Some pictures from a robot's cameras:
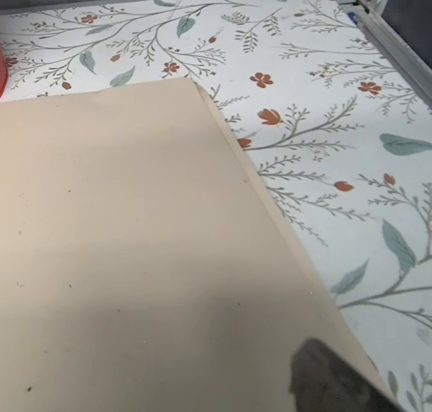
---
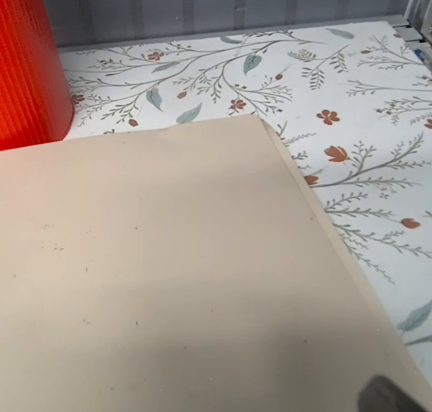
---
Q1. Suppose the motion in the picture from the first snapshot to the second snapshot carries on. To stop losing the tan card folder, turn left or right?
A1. right

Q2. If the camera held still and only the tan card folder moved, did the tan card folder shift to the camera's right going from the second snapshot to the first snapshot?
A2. no

